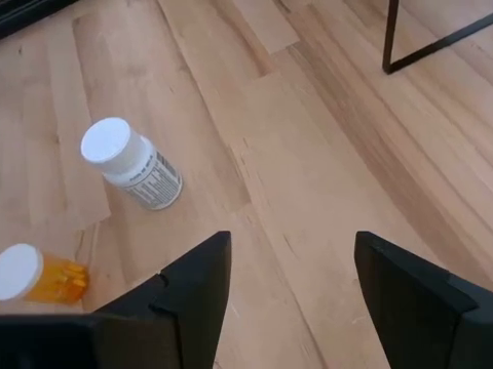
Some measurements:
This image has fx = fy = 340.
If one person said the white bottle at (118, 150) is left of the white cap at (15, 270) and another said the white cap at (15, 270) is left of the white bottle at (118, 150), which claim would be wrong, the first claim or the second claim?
the first claim
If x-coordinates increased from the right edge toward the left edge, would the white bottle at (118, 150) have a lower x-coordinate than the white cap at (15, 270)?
yes
